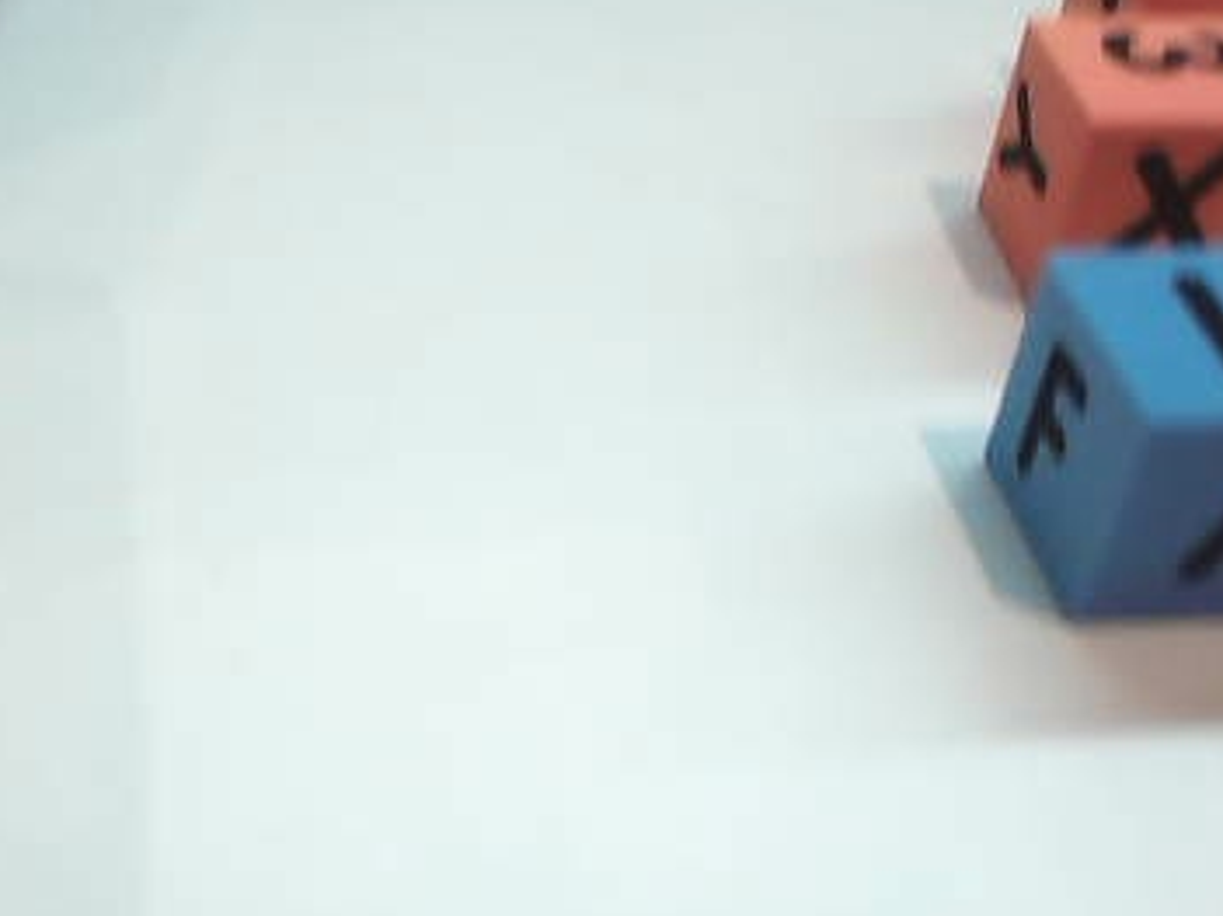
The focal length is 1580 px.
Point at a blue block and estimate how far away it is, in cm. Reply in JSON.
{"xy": [1210, 437], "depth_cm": 26.1}
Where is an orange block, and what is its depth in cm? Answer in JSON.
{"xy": [1148, 130], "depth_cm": 33.4}
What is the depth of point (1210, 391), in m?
0.263
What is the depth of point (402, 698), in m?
0.279
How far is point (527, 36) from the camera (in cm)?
48.0
